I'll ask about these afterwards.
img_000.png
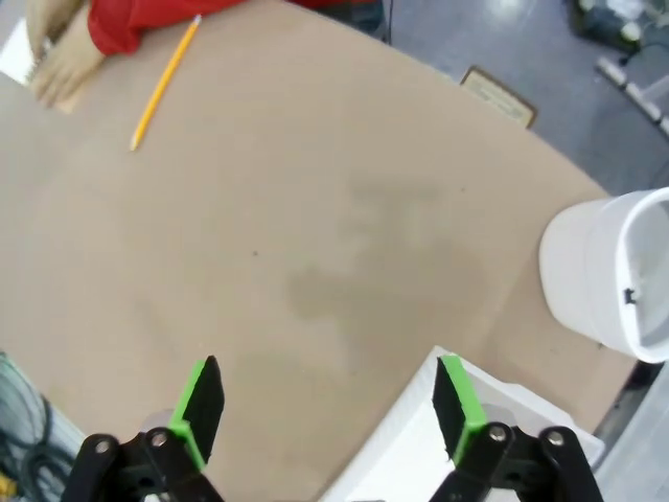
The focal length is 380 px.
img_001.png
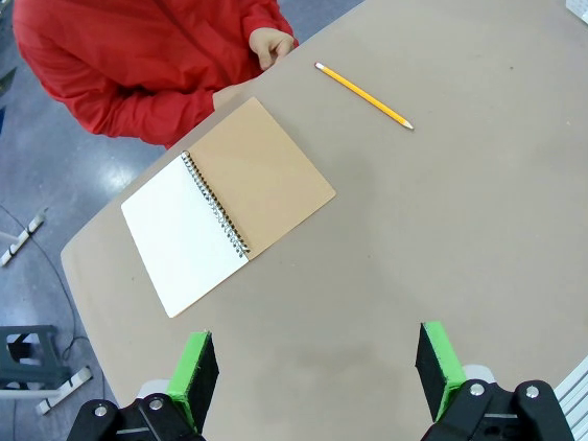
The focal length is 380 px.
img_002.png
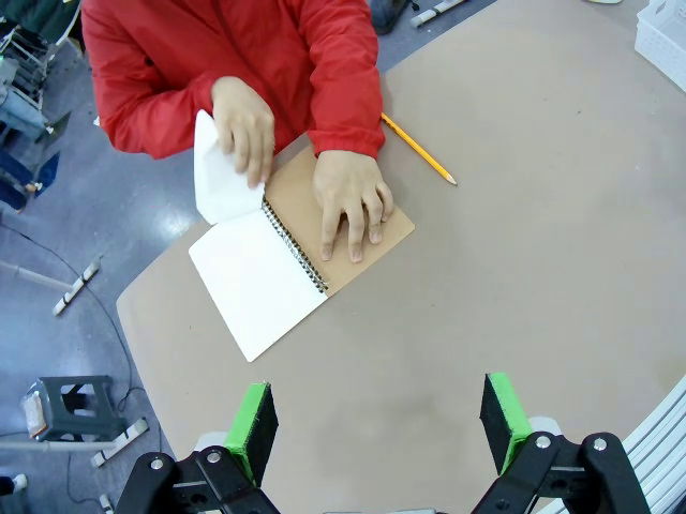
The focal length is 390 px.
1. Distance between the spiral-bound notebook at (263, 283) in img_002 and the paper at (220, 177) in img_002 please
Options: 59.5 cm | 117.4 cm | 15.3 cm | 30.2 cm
15.3 cm
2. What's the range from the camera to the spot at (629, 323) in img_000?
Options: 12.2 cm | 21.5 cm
21.5 cm
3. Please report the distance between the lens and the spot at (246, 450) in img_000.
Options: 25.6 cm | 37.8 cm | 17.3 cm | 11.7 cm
37.8 cm
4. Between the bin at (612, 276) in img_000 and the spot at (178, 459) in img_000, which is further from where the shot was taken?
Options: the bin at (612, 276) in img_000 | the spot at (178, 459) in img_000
the bin at (612, 276) in img_000
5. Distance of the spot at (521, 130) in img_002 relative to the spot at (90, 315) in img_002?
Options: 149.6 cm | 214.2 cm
214.2 cm
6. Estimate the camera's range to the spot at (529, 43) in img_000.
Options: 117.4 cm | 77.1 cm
117.4 cm
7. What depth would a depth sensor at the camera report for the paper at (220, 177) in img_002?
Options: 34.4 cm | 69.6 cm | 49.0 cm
49.0 cm
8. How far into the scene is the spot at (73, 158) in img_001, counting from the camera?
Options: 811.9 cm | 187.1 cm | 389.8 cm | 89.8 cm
187.1 cm
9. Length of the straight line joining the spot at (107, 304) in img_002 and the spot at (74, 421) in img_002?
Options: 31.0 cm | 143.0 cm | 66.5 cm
66.5 cm
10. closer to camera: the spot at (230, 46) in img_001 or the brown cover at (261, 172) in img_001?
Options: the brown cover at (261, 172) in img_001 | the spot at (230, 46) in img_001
the brown cover at (261, 172) in img_001
